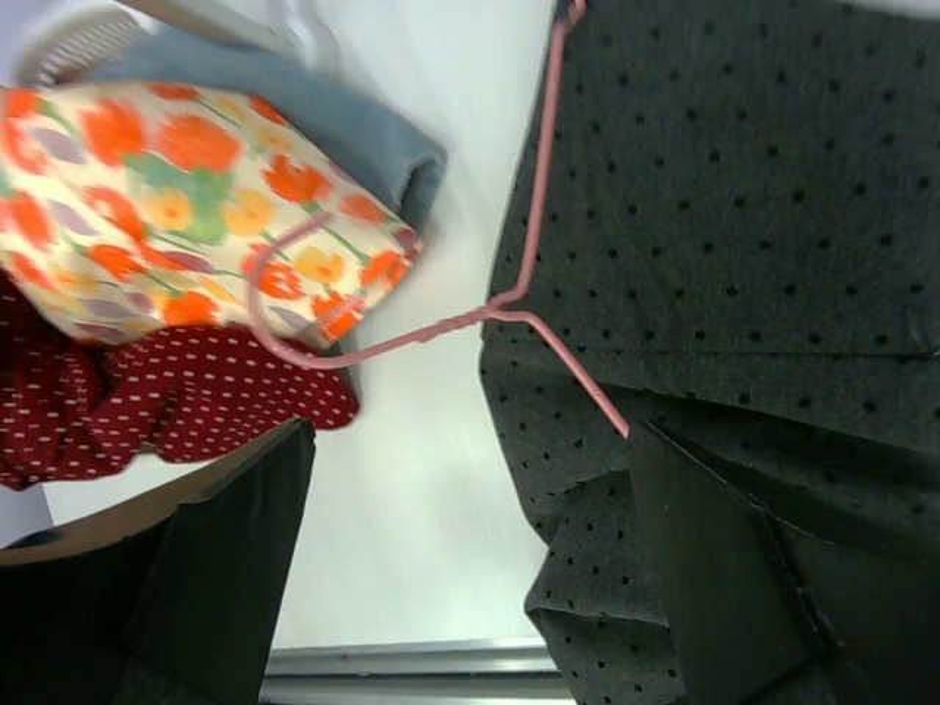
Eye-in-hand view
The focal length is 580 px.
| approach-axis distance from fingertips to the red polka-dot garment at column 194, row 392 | 142mm. |
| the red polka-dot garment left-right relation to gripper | Left. |
